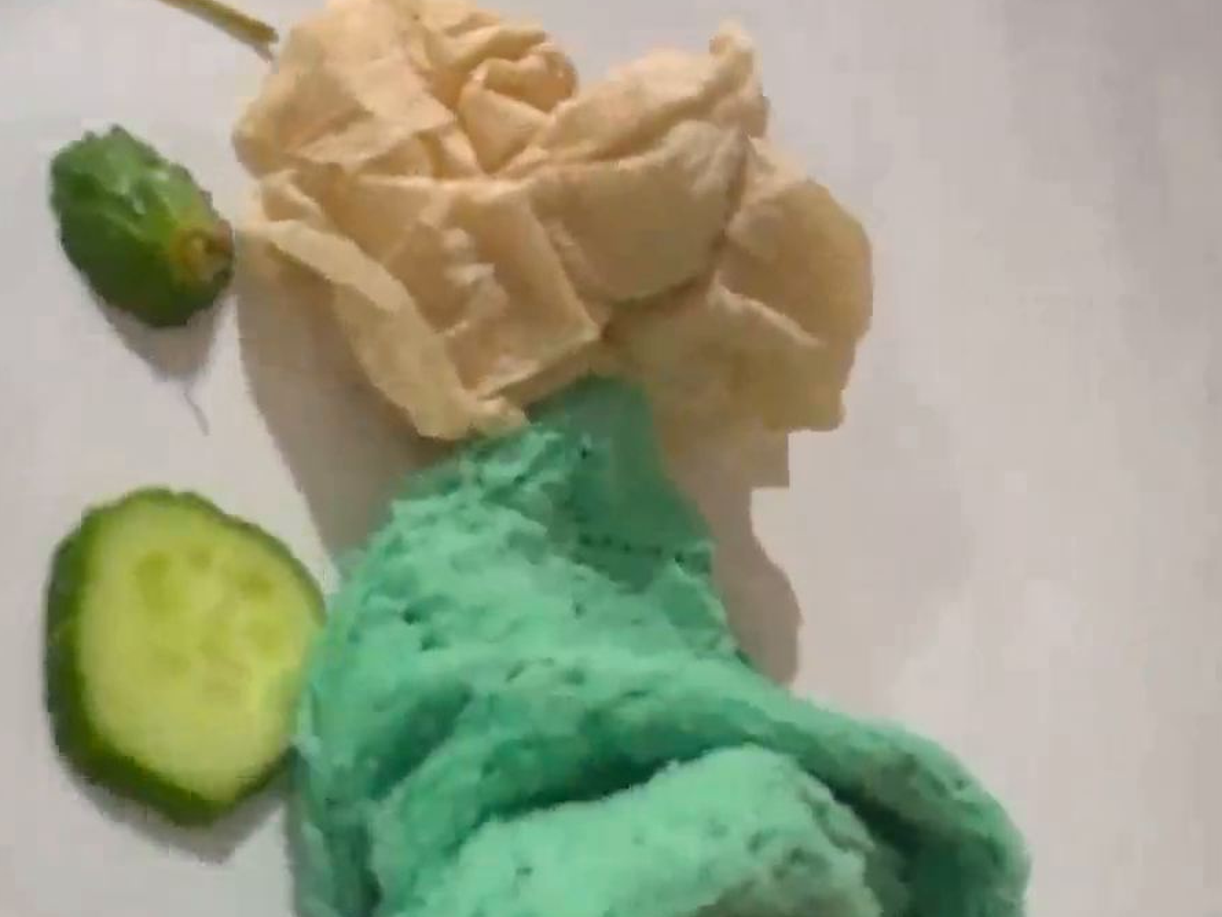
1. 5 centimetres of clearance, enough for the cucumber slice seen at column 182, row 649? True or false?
True.
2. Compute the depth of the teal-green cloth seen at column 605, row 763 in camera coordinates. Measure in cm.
11.4 centimetres, roughly.
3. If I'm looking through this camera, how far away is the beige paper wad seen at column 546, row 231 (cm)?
13.9 centimetres from the camera.
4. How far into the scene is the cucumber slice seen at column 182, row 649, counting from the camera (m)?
Looks like 0.121 metres.
